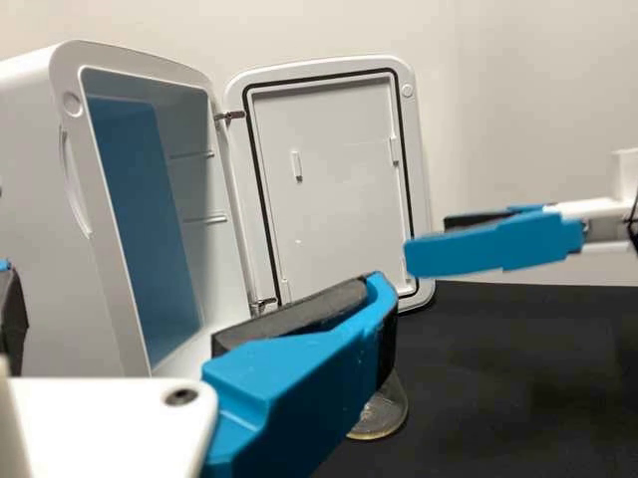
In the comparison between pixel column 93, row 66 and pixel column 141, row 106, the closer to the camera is pixel column 93, row 66.
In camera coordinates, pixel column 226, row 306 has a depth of 0.599 m.
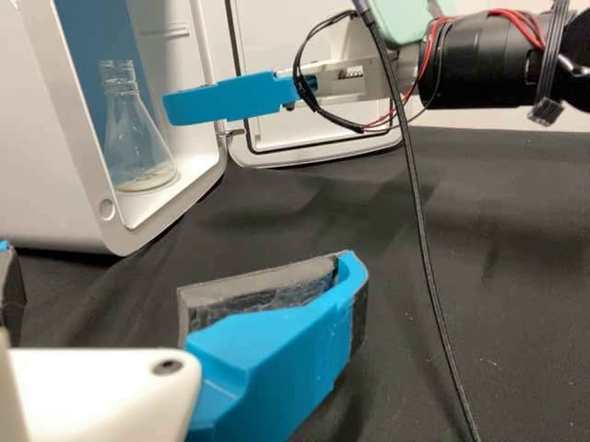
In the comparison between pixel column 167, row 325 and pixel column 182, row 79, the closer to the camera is pixel column 167, row 325.
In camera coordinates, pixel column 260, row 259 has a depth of 0.354 m.
